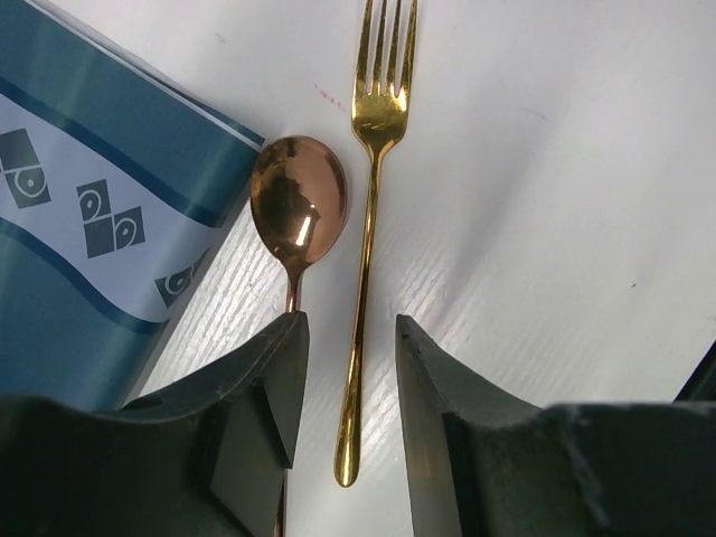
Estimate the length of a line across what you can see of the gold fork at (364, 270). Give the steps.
Physical span ~ 18.4 cm
Edges: (343, 486), (383, 77)
Apparent span = sqrt((383 - 343)**2 + (486 - 77)**2) = 411 px
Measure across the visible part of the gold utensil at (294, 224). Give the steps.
Physical span ~ 3.5 cm
Edges: (255, 224), (344, 224)
Apparent span = 344 - 255 = 89 px
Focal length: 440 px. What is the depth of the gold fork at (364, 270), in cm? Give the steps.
Distance from the camera = focal length * physical span / apparent span = 440 * 18.4 / 411 = 19.7 cm
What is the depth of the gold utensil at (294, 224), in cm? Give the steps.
Distance from the camera = focal length * physical span / apparent span = 440 * 3.5 / 89 = 17.3 cm
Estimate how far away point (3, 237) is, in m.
0.180
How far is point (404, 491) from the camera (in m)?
0.208
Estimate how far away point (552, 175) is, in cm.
19.0
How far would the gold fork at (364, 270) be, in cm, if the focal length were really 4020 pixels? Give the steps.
Distance from the camera = focal length * physical span / apparent span = 4020 * 18.4 / 411 = 180.0 cm
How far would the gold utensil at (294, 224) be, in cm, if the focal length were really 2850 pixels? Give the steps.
Distance from the camera = focal length * physical span / apparent span = 2850 * 3.5 / 89 = 112.1 cm
